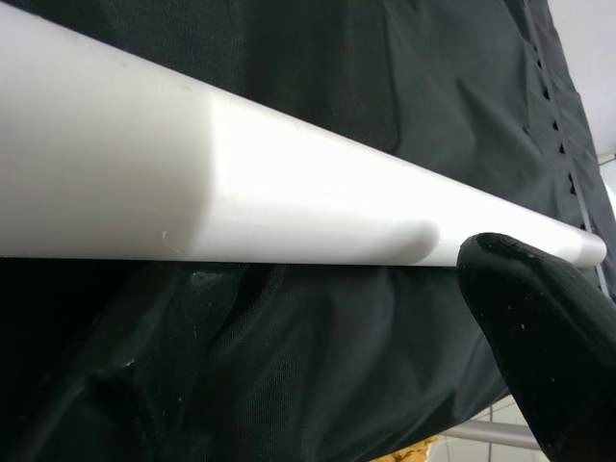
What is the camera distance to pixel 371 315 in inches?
5.19

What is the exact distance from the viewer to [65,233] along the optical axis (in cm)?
6.2

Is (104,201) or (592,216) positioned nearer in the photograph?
(104,201)

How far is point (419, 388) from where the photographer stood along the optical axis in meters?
0.145

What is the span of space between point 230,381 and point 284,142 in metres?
0.060

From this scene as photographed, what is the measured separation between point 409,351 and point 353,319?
0.113 ft

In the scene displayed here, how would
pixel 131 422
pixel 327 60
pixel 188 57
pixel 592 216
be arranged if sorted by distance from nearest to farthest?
pixel 131 422 → pixel 188 57 → pixel 327 60 → pixel 592 216

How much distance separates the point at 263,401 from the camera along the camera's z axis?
0.101m

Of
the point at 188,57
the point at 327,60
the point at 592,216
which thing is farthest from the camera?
the point at 592,216

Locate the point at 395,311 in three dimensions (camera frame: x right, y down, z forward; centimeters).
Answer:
(3.1, 3.0, 14.3)

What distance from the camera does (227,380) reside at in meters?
0.097

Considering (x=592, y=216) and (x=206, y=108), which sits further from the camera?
(x=592, y=216)

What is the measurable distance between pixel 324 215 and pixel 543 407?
0.055 m

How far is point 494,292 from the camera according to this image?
0.082m

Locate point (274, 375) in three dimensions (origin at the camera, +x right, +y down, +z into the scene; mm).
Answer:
(-10, 39, 104)

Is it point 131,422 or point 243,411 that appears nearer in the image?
point 131,422

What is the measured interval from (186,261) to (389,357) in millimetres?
90

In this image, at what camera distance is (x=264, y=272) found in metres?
0.108

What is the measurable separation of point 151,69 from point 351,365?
9.9 cm

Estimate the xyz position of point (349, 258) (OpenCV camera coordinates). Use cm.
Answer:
(1.0, 0.8, 10.5)

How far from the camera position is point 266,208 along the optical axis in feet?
0.251

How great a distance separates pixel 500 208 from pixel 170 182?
124 mm

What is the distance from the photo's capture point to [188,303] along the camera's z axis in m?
0.071
